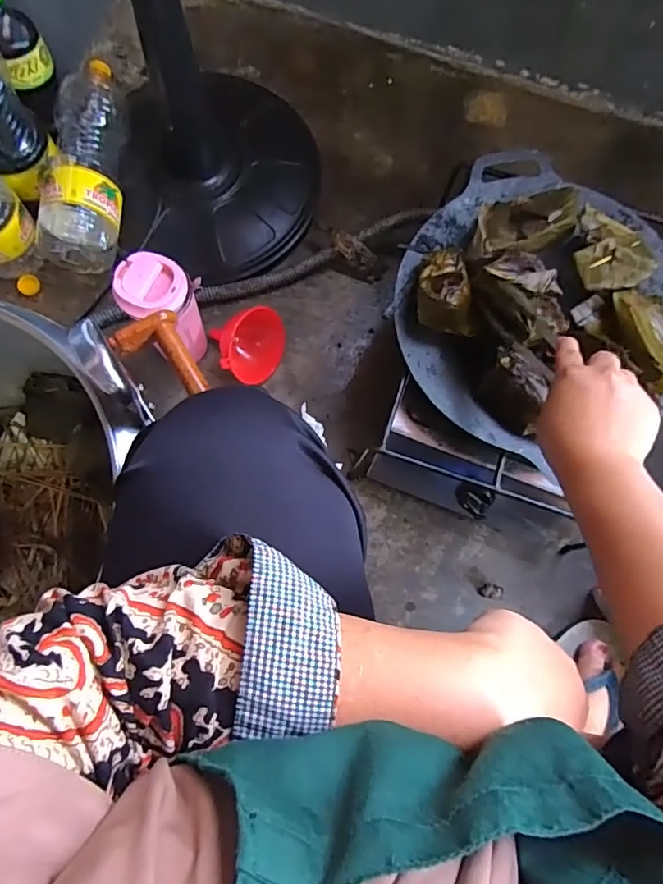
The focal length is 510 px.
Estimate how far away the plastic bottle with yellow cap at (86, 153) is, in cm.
76.0
